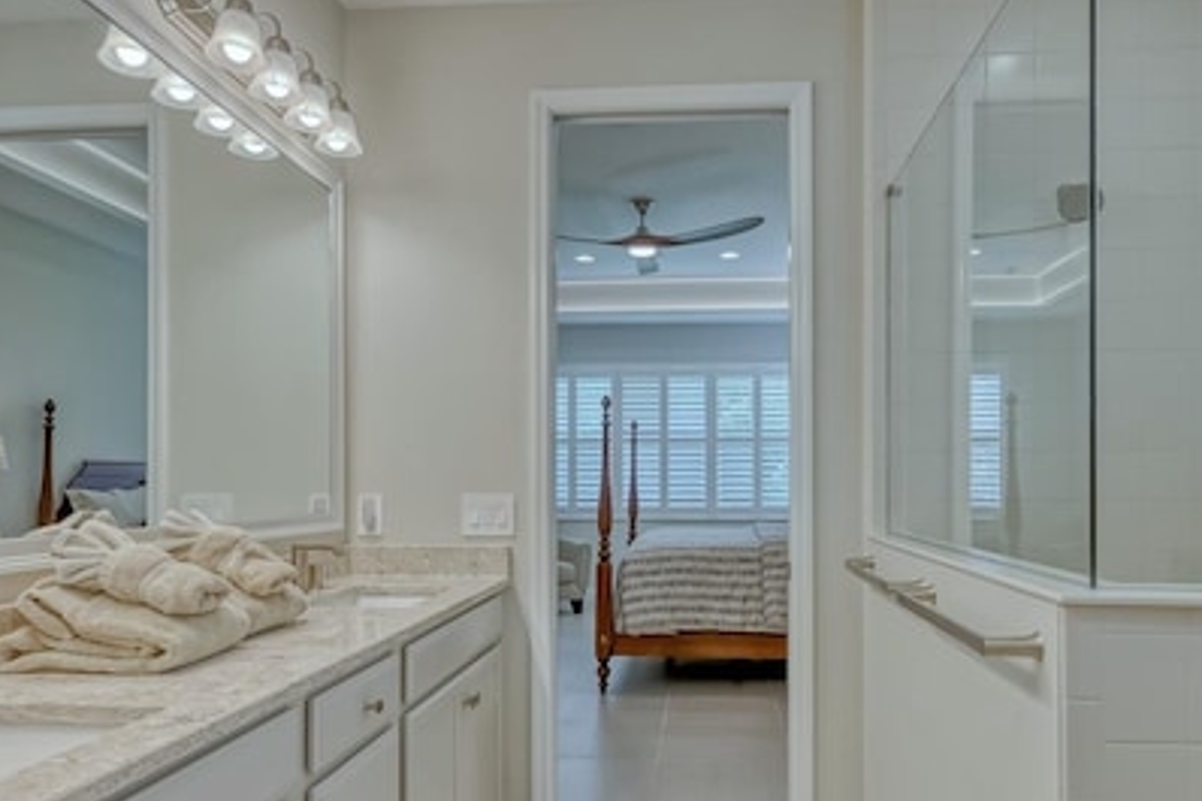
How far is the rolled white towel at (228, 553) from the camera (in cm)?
160.3
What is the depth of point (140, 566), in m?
1.35
